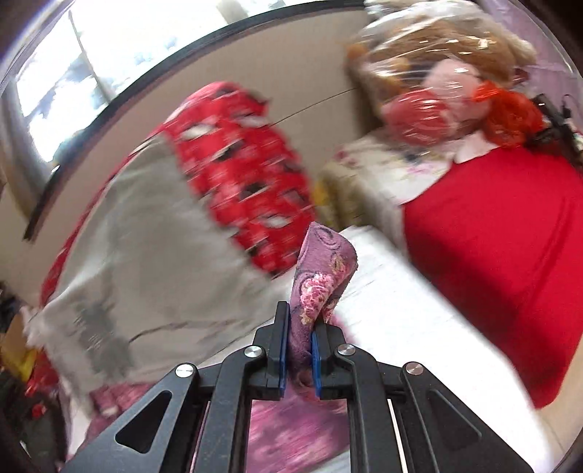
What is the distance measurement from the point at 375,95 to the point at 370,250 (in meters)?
0.420

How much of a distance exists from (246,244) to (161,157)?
177 mm

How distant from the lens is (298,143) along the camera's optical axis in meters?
0.589

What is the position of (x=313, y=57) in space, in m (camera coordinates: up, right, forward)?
(0.551, 0.056, 0.475)

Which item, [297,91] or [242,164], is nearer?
[242,164]

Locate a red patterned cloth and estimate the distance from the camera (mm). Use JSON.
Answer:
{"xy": [248, 175], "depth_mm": 318}

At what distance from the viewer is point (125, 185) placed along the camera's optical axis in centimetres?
22.5

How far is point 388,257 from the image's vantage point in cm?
28.1

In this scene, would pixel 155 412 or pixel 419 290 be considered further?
pixel 419 290

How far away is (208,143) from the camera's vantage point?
0.931 ft

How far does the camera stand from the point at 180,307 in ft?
0.826

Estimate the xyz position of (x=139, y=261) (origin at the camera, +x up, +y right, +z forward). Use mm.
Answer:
(-17, -192, 231)

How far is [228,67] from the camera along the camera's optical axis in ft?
1.371

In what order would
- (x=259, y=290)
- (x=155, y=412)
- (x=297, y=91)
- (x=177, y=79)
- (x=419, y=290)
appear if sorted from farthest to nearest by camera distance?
(x=297, y=91) > (x=177, y=79) > (x=259, y=290) > (x=419, y=290) > (x=155, y=412)

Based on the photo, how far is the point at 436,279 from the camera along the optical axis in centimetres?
31.9

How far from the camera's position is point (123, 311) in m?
0.237

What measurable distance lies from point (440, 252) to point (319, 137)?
1.570ft

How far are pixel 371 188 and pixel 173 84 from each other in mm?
538
